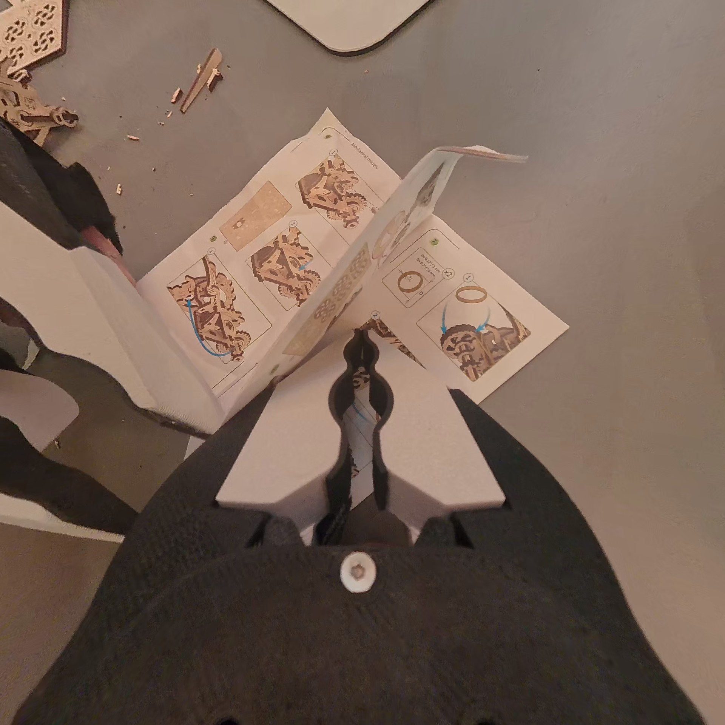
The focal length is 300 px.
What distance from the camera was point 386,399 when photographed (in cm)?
9.8

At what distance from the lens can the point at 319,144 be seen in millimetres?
189

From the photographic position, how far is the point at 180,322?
0.183 meters

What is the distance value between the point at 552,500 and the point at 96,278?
12.0 cm

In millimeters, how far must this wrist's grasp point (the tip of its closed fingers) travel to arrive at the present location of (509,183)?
109

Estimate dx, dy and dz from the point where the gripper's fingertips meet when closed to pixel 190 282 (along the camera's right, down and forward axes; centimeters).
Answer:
(-10.7, -3.5, 3.6)

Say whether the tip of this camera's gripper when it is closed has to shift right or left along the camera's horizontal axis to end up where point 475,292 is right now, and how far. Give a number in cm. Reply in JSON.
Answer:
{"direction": "right", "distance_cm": 5.5}

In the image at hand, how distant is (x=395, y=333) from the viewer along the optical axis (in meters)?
0.153

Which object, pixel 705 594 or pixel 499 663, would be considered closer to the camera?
pixel 499 663

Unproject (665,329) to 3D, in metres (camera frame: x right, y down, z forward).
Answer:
(0.127, -0.014, 0.128)

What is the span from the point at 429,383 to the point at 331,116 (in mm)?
191

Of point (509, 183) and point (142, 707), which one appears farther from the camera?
point (509, 183)

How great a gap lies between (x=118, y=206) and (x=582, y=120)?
29.5 centimetres

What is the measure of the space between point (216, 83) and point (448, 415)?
293 mm

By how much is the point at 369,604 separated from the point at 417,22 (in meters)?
0.298

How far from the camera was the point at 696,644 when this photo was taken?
0.104m

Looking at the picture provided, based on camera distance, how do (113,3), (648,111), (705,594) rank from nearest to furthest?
1. (705,594)
2. (648,111)
3. (113,3)

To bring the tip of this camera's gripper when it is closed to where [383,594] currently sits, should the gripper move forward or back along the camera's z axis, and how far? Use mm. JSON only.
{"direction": "back", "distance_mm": 105}

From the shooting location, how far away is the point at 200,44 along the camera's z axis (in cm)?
24.0

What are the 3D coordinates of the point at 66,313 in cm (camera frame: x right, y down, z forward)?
(-7.3, -1.2, 7.5)

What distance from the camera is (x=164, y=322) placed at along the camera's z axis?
0.186 m

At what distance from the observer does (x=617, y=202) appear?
144mm

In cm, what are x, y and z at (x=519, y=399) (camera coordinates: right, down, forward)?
(6.9, 1.6, 13.4)

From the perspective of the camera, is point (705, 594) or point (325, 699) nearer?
point (325, 699)

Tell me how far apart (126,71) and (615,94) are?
1.166 ft

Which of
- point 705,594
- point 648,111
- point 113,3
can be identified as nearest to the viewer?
point 705,594

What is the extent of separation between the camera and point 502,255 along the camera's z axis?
15.0 centimetres
